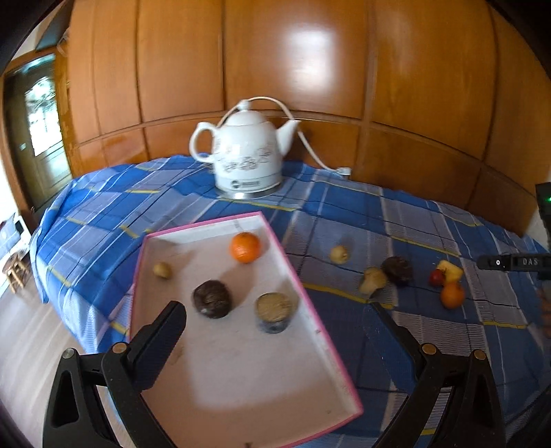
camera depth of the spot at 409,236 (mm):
340
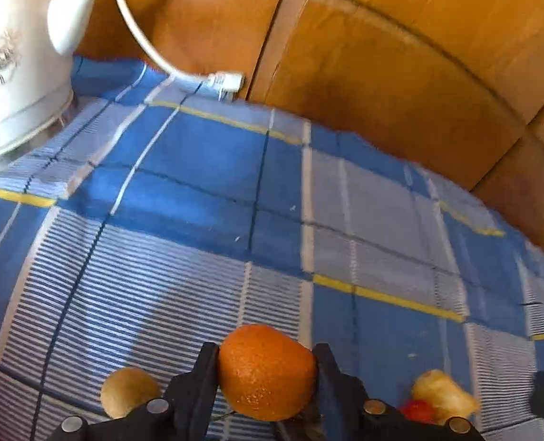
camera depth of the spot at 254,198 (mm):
220
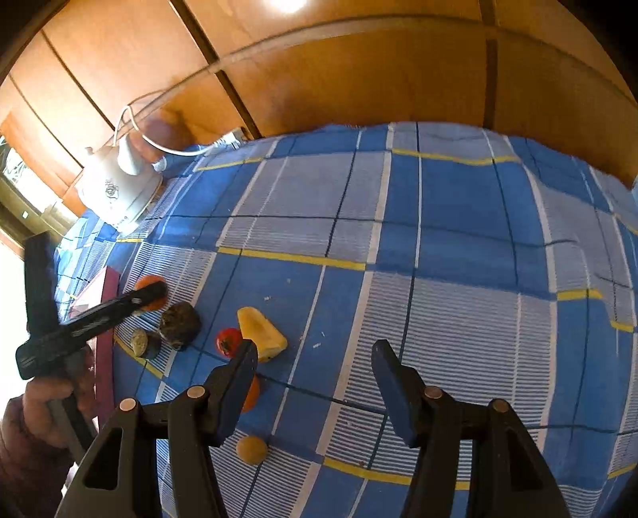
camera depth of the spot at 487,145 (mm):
211
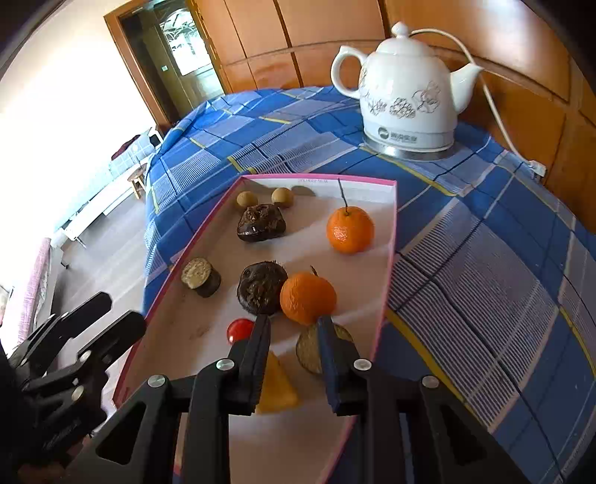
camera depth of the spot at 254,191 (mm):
276
